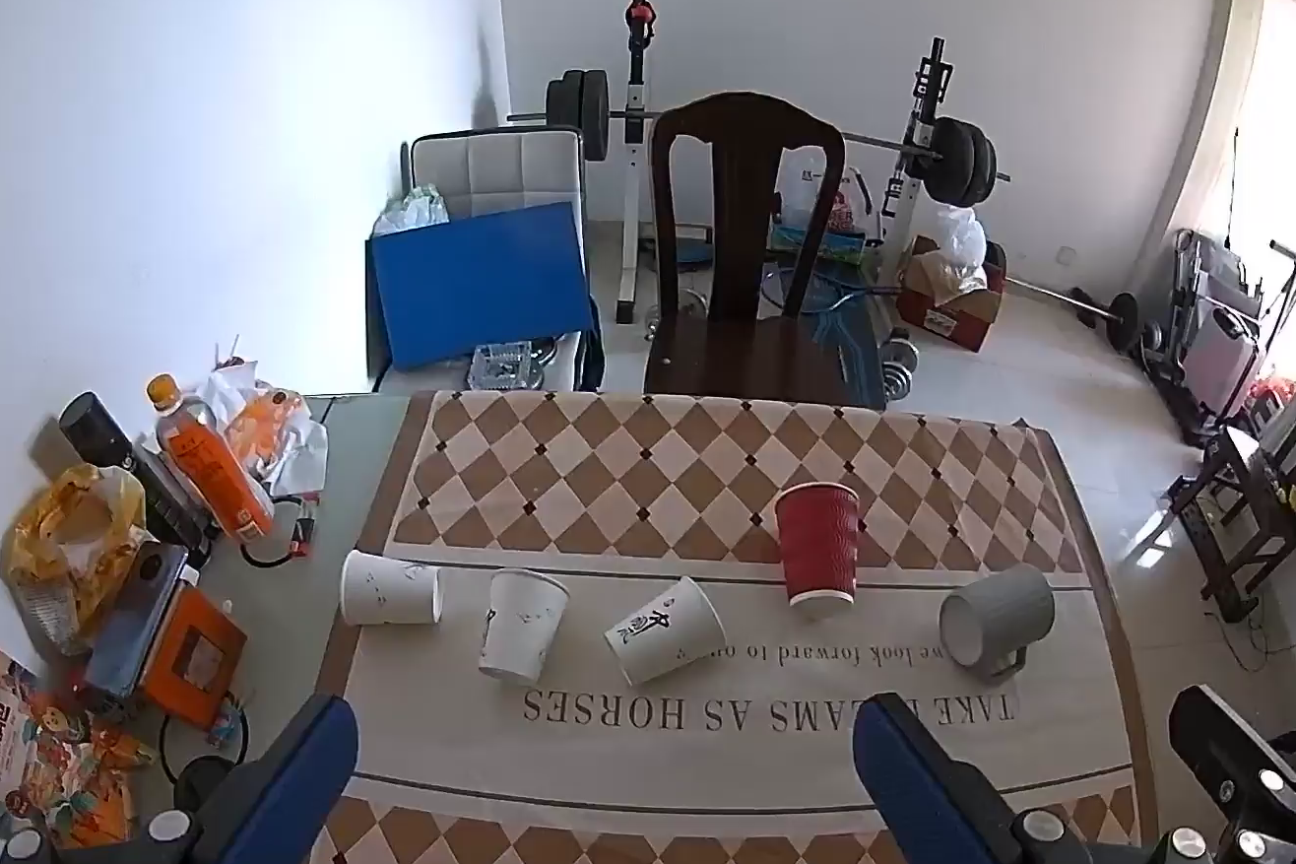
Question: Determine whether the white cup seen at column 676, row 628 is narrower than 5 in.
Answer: Yep.

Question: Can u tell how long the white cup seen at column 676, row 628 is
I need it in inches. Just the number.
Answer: 3.6

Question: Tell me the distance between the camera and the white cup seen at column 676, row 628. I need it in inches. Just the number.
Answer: 19.8

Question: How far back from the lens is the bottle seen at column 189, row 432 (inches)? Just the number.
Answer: 19.4

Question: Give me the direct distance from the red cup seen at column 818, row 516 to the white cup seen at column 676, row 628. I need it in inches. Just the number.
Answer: 7.0

